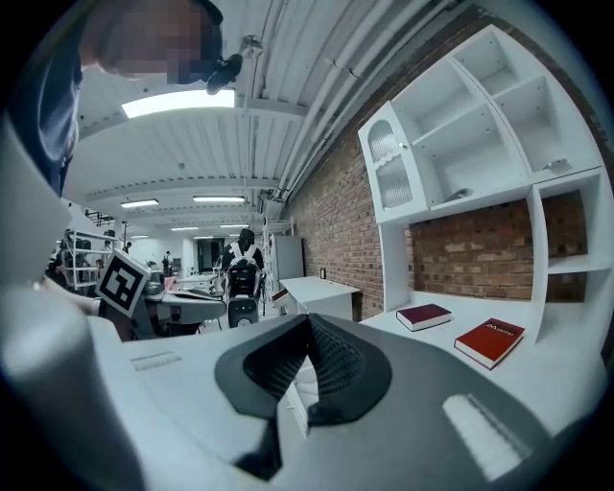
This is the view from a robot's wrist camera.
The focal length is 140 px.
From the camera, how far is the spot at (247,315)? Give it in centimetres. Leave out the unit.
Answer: 127.8
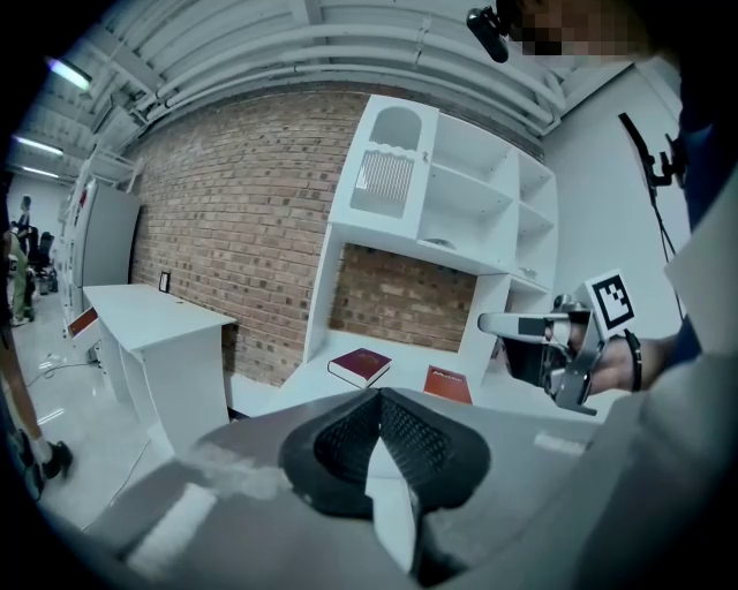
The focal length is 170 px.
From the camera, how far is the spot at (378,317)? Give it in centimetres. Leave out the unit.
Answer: 87.0
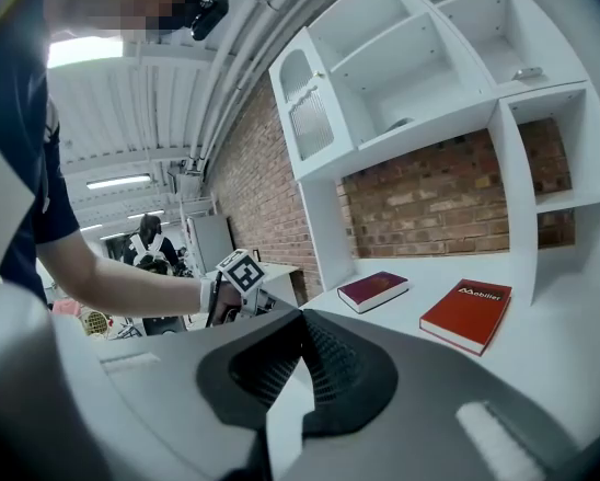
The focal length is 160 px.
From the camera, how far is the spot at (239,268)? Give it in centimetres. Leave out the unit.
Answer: 30.6
